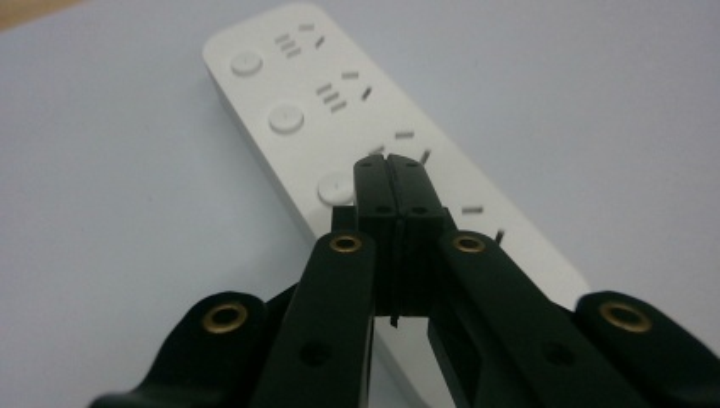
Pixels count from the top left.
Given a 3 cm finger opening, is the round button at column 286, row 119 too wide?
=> no
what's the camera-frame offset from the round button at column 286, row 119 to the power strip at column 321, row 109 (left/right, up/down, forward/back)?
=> right 1.5 cm; up 0.5 cm; forward 0.5 cm
